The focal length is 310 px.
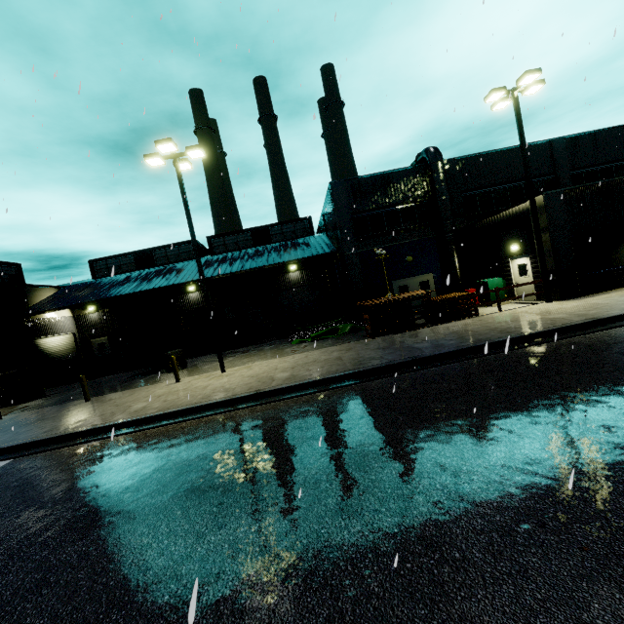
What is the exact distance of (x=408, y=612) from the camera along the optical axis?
2701 mm

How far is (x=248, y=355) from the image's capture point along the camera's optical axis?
18797mm

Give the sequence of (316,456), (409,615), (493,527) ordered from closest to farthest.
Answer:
(409,615) < (493,527) < (316,456)

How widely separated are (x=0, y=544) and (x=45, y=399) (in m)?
16.9

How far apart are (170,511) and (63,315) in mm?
29991

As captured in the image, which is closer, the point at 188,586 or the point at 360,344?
the point at 188,586

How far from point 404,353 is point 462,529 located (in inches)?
297

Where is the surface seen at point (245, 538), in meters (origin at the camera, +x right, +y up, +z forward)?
(-0.85, -2.89, 3.97)

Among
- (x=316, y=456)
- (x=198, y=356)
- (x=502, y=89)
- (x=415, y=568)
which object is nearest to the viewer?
(x=415, y=568)

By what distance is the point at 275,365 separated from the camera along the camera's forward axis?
13.4 metres

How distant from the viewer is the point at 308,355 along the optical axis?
1401 cm

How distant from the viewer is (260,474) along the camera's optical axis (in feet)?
17.8

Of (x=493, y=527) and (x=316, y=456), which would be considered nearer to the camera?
(x=493, y=527)

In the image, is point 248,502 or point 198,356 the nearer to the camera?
point 248,502

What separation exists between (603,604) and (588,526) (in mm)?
879

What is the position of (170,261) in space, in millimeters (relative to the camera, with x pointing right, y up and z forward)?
(-14451, 5115, 31781)

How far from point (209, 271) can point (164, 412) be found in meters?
16.4

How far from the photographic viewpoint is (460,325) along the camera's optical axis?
13711 millimetres

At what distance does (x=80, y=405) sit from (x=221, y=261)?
15.5 m

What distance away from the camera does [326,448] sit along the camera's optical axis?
231 inches

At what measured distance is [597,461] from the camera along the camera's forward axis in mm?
4047

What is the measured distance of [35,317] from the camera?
2448 centimetres

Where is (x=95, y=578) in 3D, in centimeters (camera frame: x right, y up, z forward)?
(-266, -327, 383)
